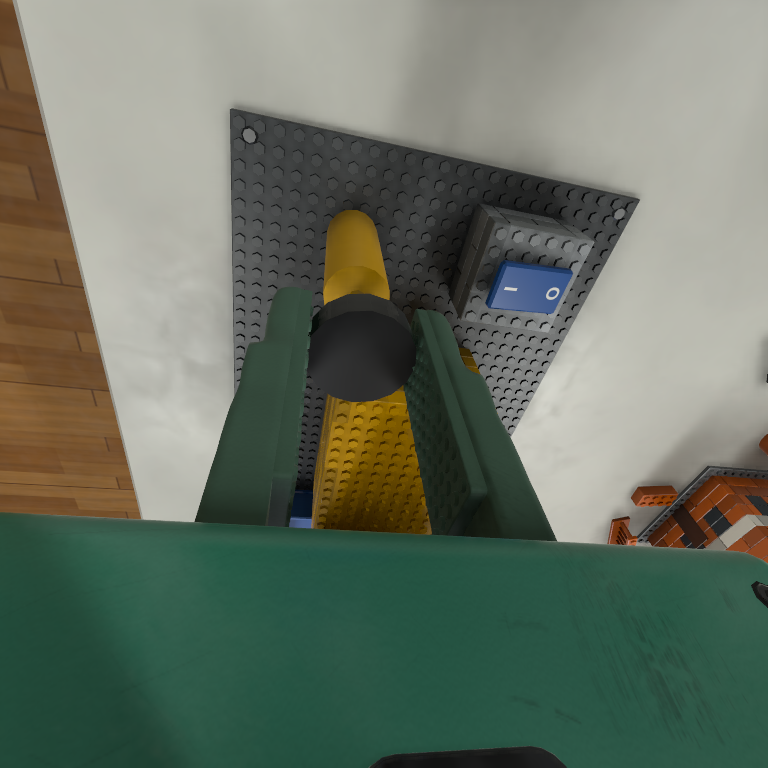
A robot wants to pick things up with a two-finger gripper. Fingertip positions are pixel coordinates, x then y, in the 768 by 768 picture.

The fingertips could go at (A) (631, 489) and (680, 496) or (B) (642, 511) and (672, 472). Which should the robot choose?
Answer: B

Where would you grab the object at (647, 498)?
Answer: [[641, 511], [661, 472]]

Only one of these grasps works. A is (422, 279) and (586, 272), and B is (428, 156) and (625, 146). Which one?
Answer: A

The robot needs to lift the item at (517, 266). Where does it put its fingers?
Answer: [[479, 337], [553, 175]]

